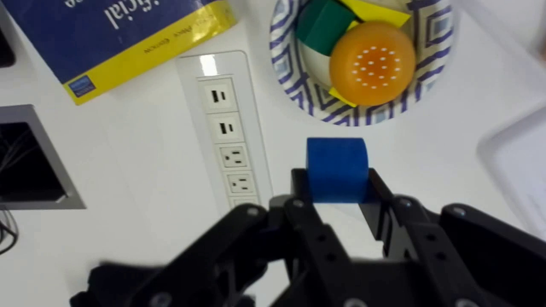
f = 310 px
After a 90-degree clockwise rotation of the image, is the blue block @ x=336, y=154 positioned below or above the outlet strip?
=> below
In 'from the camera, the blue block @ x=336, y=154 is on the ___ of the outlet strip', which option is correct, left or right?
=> right
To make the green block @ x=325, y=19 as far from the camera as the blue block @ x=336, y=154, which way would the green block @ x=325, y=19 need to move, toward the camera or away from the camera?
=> toward the camera
